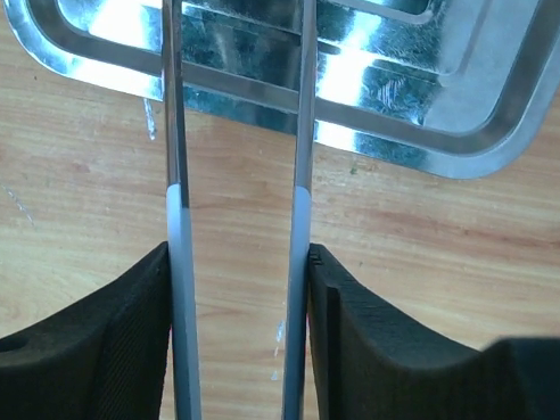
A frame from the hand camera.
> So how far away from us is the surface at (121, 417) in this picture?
Approx. 0.090 meters.
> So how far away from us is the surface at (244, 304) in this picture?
Approx. 0.282 meters.
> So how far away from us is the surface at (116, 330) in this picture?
Approx. 0.087 meters.
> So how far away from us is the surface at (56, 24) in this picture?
Approx. 0.222 meters.
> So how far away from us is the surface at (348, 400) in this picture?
Approx. 0.083 meters.
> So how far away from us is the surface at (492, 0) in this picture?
Approx. 0.224 meters.
